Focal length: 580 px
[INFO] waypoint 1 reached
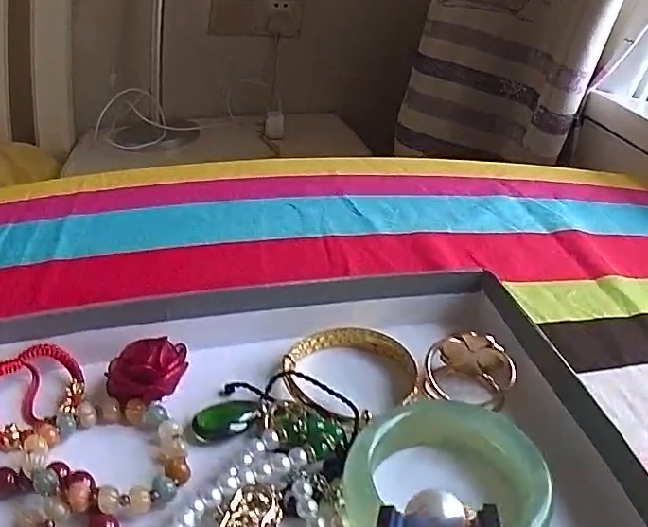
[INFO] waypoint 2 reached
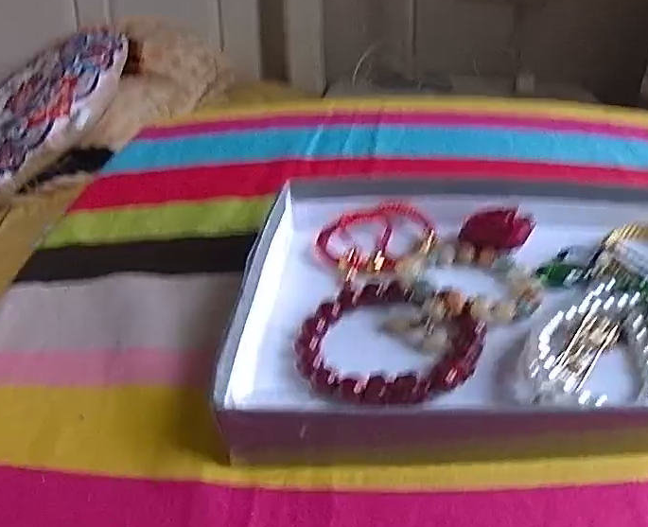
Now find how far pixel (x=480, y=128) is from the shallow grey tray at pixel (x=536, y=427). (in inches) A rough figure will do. 13
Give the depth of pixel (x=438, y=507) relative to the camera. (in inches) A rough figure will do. 7
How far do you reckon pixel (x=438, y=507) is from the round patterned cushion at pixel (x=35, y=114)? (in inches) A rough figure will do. 33
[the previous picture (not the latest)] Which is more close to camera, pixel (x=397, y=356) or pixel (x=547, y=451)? pixel (x=547, y=451)
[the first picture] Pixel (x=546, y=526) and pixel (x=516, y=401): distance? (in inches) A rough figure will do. 3
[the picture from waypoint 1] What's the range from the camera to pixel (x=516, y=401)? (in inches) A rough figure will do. 10
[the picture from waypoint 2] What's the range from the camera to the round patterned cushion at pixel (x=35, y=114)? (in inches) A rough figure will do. 31
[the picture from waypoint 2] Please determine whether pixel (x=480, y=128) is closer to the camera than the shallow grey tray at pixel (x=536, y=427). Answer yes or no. No.
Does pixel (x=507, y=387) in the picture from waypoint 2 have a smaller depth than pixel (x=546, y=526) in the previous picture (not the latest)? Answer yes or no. No.
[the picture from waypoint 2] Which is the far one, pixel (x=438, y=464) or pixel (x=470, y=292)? pixel (x=470, y=292)
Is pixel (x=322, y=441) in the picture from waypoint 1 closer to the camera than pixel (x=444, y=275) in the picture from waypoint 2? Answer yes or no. Yes.
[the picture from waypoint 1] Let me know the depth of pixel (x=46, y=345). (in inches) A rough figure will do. 10
